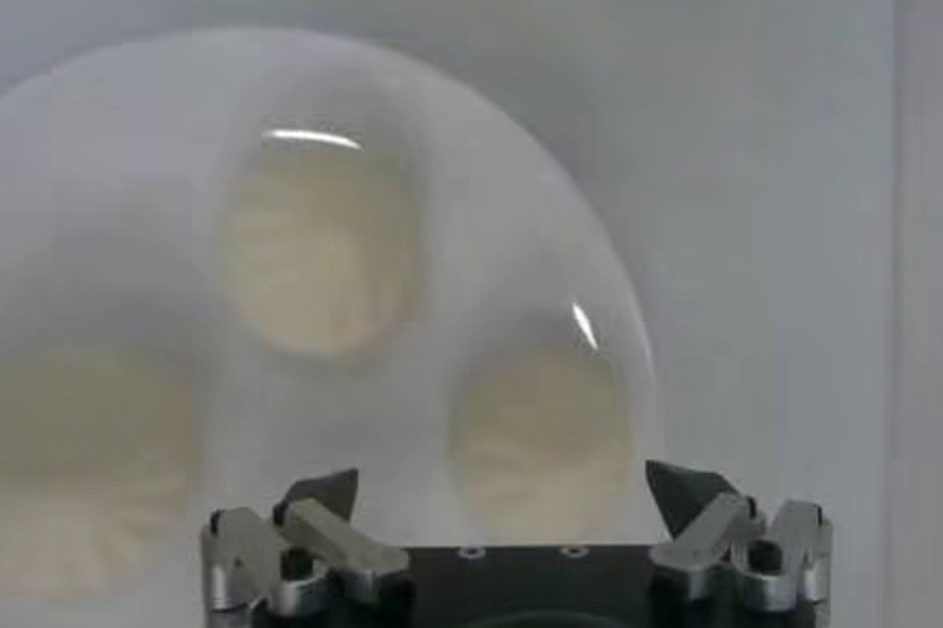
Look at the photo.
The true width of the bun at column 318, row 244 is 0.081 meters.
